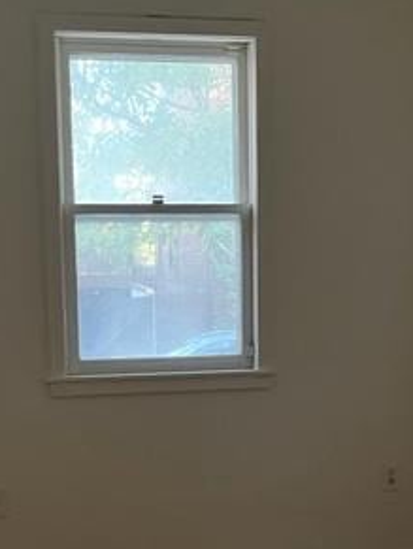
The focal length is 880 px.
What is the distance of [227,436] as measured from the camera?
3.63 metres

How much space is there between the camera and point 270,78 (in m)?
3.62

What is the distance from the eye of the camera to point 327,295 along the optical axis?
369 cm

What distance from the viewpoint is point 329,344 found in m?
3.70

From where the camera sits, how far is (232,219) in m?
3.67

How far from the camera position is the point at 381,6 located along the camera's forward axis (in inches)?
146

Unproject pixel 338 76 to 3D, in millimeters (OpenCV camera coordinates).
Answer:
(543, -806, 3671)

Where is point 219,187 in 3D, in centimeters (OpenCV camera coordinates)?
(6, -35, 366)

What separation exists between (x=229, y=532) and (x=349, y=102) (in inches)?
73.4

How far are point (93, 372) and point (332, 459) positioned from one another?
3.57ft

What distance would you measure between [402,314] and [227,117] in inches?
43.8

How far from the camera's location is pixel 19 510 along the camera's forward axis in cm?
350

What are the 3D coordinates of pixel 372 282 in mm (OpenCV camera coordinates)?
(707, 35, 3724)

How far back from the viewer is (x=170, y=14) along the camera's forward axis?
3.54m

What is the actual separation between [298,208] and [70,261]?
3.14 ft

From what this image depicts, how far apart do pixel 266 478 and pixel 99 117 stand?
1.64 meters

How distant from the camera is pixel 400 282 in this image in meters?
3.75

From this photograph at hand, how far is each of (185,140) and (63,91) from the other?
52 centimetres
